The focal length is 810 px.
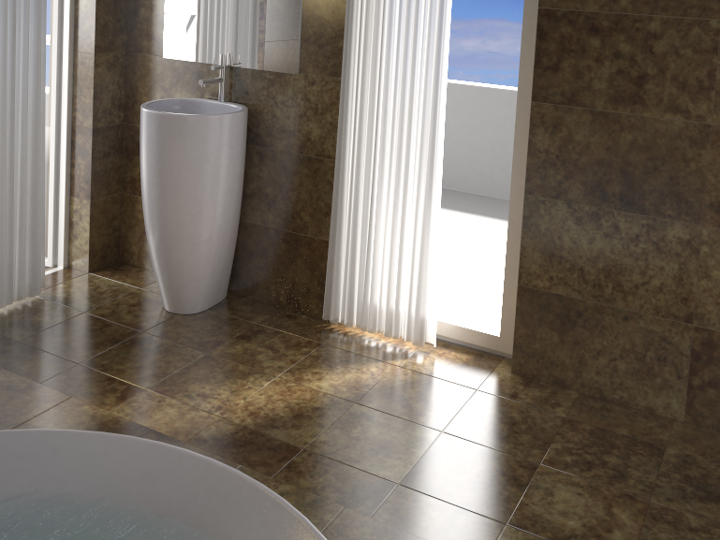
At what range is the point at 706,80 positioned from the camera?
2.68 meters

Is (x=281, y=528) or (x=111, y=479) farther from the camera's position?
(x=111, y=479)

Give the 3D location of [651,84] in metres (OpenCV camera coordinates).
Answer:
(1.03, -0.63, 2.77)

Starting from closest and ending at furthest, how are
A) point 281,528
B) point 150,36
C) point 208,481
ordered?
point 281,528
point 208,481
point 150,36

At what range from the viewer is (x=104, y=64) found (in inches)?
150

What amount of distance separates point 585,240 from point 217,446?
146 centimetres

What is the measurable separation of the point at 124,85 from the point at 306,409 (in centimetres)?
191

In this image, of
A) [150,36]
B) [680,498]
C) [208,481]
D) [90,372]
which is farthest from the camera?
[150,36]

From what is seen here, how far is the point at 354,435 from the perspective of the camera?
290cm

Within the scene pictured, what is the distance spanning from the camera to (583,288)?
3121 millimetres

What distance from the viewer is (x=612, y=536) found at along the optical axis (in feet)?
8.22

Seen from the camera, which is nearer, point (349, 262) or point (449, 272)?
point (349, 262)

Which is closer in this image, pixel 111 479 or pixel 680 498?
pixel 111 479

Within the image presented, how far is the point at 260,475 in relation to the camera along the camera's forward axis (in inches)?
96.7

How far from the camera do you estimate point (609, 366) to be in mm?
3165

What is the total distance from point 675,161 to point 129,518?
2.02 m

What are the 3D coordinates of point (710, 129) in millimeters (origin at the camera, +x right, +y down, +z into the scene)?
(1200, -466, 2732)

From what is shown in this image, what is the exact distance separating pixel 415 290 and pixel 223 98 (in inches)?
47.6

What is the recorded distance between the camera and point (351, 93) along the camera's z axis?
3.33m

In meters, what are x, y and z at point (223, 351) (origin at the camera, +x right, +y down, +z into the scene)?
(-0.54, 0.31, 3.41)

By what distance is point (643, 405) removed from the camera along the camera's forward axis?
3147mm

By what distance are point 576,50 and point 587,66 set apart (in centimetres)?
7

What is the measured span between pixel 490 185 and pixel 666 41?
3.23 metres
